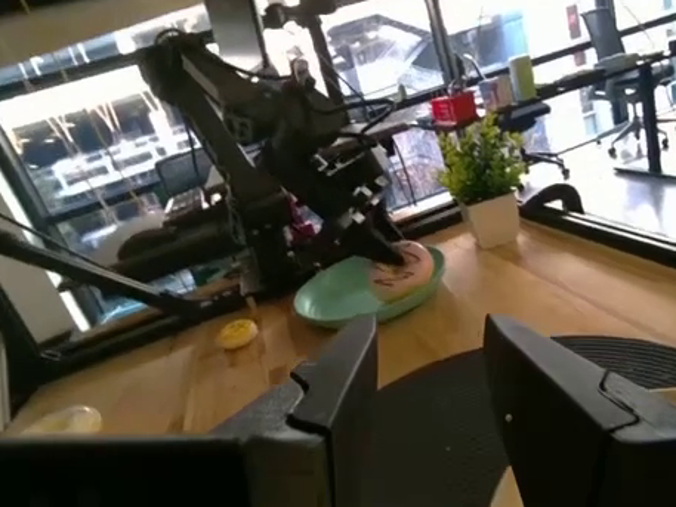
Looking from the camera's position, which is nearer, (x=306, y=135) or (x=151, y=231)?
(x=306, y=135)

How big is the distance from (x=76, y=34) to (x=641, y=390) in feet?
11.410

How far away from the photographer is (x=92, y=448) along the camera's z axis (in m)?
0.037

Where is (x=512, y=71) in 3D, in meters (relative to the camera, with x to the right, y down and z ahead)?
(0.839, -0.875, 2.208)

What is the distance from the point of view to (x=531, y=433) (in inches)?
3.01

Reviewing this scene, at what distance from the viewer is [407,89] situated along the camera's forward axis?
3317 millimetres

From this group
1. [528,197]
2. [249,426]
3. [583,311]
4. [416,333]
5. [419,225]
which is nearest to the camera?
[249,426]

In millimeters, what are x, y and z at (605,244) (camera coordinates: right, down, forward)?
(311, -10, 524)

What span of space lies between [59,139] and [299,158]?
10.255 ft

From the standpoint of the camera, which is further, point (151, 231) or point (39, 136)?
point (39, 136)

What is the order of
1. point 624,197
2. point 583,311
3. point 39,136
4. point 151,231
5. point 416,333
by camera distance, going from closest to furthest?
1. point 583,311
2. point 416,333
3. point 151,231
4. point 624,197
5. point 39,136

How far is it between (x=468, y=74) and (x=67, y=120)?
2.629 meters

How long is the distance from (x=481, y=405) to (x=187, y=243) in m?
0.799

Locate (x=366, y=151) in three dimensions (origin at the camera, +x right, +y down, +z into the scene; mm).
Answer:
(33, -116, 545)

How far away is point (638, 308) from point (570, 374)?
1.309 ft

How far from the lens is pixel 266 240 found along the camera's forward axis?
0.729 metres

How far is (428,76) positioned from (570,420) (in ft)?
11.608

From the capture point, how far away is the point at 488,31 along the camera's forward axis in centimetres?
329.2

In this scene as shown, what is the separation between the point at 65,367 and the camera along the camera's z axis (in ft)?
2.349

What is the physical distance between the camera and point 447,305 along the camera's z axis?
1.708 ft

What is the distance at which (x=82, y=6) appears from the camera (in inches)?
113.16

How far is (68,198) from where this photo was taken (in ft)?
10.574

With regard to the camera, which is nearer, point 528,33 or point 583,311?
point 583,311
